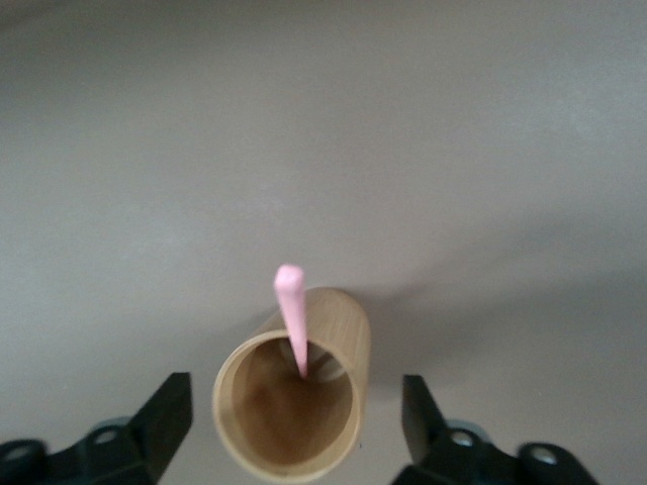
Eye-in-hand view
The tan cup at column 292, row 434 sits 24.1 cm from the camera.
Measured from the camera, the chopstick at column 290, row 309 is 13.1 cm away.
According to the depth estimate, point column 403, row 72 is 30.0 cm from the camera.
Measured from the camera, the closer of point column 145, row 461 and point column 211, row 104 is point column 145, row 461.
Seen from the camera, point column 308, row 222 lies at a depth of 31.9 cm.
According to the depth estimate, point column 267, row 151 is 31.9 cm from the camera.
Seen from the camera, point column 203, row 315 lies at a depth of 33.8 cm.
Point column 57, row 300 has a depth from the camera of 35.6 cm.
